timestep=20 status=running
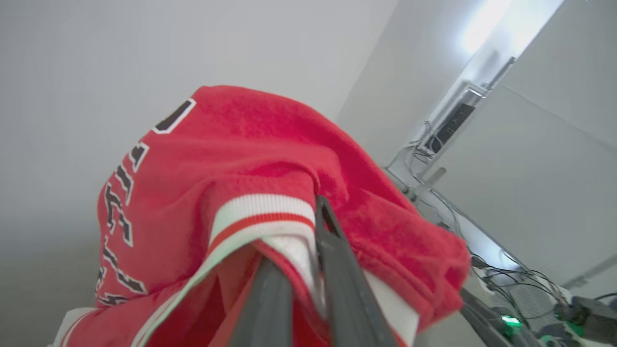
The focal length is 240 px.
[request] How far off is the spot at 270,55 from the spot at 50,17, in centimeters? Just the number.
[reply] 25.8
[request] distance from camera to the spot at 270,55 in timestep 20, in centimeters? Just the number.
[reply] 38.4
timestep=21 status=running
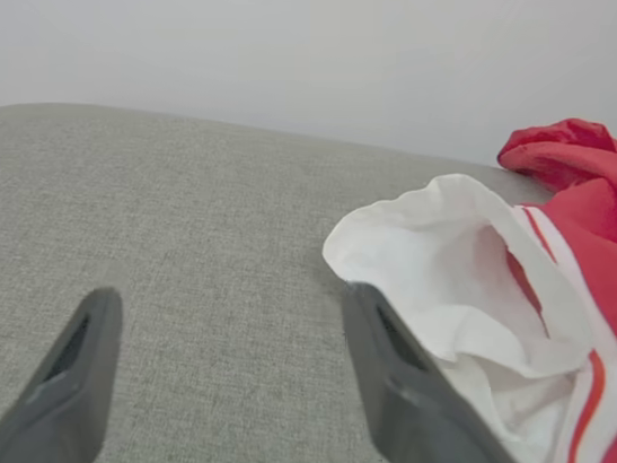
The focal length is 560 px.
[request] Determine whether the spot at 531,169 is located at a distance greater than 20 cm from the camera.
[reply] yes
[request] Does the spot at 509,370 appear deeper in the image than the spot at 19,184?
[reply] no
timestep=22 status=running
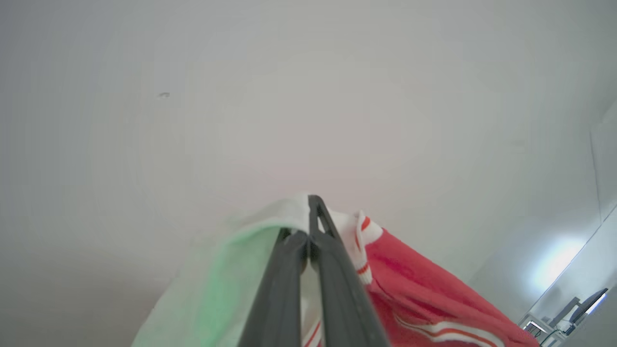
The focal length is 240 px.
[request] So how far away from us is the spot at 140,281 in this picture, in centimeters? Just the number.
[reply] 27.2
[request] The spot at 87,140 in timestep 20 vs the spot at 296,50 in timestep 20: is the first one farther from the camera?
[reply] no
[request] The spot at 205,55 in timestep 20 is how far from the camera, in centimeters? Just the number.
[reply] 32.1
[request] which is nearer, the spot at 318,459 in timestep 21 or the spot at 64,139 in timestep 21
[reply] spot at 318,459 in timestep 21
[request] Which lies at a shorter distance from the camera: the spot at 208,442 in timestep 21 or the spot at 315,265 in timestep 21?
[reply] spot at 208,442 in timestep 21
